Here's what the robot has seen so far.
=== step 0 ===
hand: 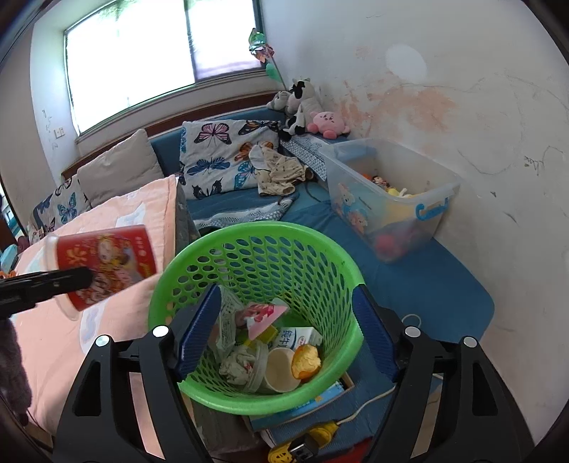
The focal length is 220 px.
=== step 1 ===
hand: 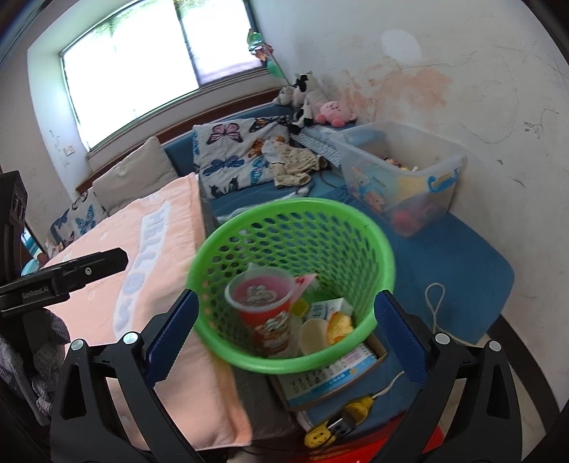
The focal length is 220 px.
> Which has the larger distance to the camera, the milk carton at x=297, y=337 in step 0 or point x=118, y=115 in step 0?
Point x=118, y=115 in step 0
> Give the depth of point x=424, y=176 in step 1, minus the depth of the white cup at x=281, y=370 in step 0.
16.7 cm
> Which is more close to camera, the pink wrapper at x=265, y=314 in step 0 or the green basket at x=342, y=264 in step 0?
The green basket
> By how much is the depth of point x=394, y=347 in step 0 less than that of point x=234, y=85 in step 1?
160.4 cm
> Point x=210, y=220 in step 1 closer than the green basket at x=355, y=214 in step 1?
No
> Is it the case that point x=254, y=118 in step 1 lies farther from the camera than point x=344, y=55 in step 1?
Yes
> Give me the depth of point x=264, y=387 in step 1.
30.9 cm
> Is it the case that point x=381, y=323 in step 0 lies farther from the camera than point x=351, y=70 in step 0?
No
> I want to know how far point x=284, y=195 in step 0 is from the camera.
97.6 cm
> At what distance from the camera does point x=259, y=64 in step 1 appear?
168.2 cm
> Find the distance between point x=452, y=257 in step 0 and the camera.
58.1 cm
